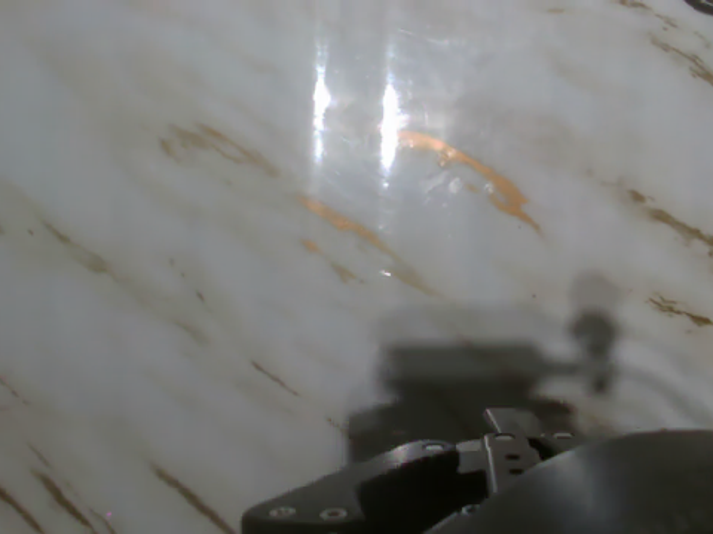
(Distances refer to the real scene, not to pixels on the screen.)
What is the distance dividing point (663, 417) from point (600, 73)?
0.726ft

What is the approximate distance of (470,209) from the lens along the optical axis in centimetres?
41.9

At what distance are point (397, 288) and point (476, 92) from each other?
13.2 centimetres

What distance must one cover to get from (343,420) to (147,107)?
23.0cm

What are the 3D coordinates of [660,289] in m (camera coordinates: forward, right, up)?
(0.416, 0.192, -0.015)

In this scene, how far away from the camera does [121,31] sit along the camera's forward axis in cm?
42.2

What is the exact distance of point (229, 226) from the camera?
0.42m

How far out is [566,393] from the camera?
16.61 inches

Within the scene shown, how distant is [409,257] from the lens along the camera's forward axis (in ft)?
1.38

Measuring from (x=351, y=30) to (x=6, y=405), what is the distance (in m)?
0.32

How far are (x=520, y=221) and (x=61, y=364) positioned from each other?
11.85 inches

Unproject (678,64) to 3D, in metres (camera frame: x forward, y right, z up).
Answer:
(0.407, 0.199, 0.125)

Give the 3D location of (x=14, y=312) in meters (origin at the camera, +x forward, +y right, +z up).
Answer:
(0.432, -0.212, -0.028)

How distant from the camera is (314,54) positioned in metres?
0.42

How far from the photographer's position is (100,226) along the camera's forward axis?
0.43m

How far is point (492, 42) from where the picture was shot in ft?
1.35

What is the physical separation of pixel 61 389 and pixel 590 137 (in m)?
0.37

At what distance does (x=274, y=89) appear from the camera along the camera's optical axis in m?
0.42
